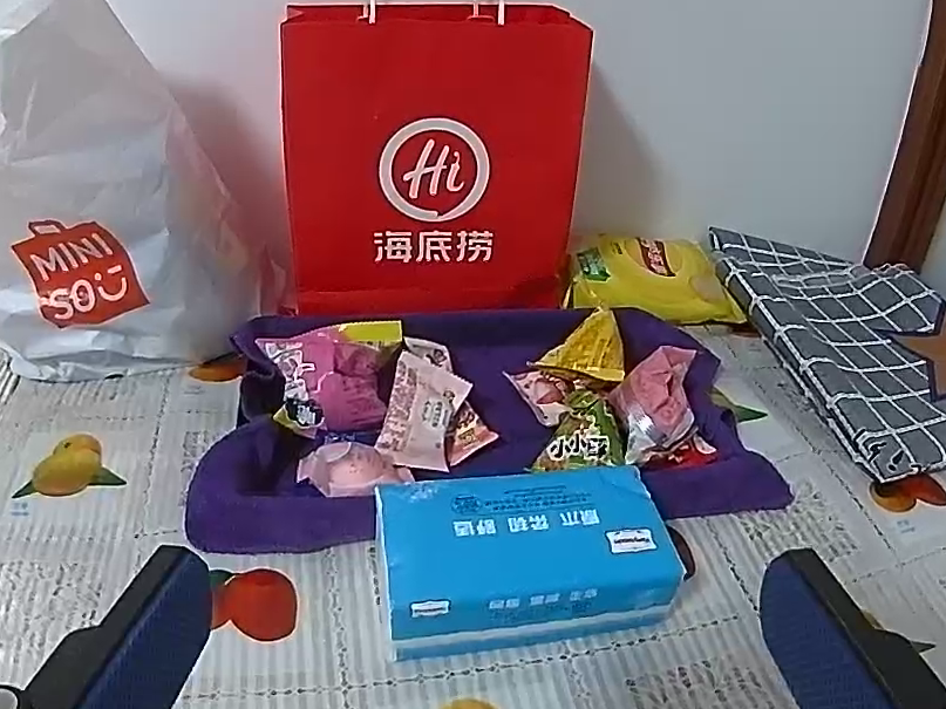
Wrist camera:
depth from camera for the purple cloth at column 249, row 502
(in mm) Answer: Close to 399 millimetres.
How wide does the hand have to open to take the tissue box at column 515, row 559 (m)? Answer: 0.091 metres wide.
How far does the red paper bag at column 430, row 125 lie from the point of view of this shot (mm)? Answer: It's about 516 millimetres away.
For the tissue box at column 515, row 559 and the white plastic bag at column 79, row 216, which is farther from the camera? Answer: The farther one is the white plastic bag.
